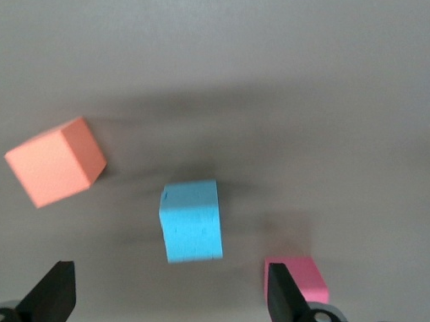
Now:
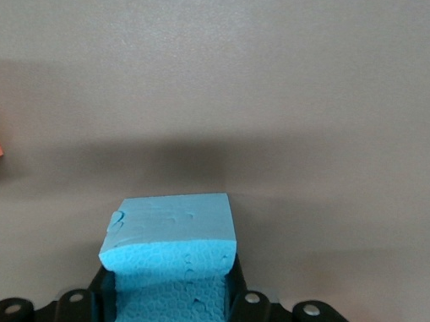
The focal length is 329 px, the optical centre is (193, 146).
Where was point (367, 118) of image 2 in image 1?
[290, 145]
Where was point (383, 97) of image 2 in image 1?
[298, 135]
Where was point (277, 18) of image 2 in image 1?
[244, 97]
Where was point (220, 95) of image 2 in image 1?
[215, 134]
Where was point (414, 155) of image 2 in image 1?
[314, 163]
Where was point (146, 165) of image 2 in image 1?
[178, 167]
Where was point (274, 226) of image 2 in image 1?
[242, 197]
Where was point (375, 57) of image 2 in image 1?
[294, 115]
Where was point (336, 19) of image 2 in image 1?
[274, 98]
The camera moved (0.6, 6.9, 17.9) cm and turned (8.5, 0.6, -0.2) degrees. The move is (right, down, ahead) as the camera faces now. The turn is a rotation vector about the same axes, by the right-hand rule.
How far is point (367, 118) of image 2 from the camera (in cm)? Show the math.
Same point in image 1: (290, 145)
Lens distortion: small
With the camera's turn undone = (290, 145) rotated by (-8.5, -0.6, 0.2) degrees = (287, 194)
Parallax in x = 287 − 367 = -80 px
Pixels from centre = 287 − 193 = 94 px
Depth = (focal length × move right − pixels from centre × move ahead) ÷ parallax = (329 × 0.6 − 94 × 17.9) ÷ (-80) = (197.4 − 1682.6) ÷ (-80) = -1485.2 ÷ (-80) = 18.6 cm
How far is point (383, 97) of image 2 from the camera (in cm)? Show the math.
Same point in image 1: (298, 135)
Lens distortion: small
With the camera's turn undone = (298, 135) rotated by (-8.5, -0.6, 0.2) degrees = (295, 184)
Parallax in x = 295 − 383 = -88 px
Pixels from centre = 295 − 193 = 102 px
Depth = (focal length × move right − pixels from centre × move ahead) ÷ parallax = (329 × 0.6 − 102 × 17.9) ÷ (-88) = (197.4 − 1825.8) ÷ (-88) = -1628.4 ÷ (-88) = 18.5 cm
